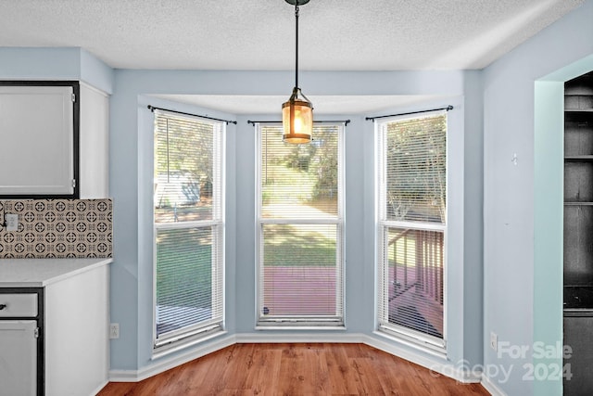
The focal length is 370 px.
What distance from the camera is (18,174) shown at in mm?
2596

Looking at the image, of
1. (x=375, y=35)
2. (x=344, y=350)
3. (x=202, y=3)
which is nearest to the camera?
(x=202, y=3)

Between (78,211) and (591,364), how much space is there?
3832 millimetres

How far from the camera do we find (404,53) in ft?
8.83

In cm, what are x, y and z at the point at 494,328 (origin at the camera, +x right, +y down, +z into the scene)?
(149, 98, 282)

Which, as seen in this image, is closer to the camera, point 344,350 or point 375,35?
point 375,35

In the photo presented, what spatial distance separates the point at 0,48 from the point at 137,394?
2.63 meters

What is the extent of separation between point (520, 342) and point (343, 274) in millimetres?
1574

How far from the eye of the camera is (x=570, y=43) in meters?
2.07

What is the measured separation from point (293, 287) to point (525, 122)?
240 cm

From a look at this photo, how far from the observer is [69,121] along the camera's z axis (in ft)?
8.52

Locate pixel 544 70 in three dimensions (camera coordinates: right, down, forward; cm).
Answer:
(151, -78, 228)

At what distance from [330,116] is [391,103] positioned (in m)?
0.62

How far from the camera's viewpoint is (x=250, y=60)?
2.84 meters

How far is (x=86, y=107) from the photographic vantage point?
2682mm

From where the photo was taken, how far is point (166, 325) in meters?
3.23

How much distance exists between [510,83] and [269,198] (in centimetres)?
222

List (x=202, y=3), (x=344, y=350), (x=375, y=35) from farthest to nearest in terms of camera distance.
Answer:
(x=344, y=350) → (x=375, y=35) → (x=202, y=3)

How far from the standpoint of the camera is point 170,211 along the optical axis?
323cm

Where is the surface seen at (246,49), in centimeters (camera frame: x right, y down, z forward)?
(-35, -104, 263)

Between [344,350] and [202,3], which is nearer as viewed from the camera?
[202,3]

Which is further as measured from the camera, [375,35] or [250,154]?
[250,154]

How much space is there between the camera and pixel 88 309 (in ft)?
8.77
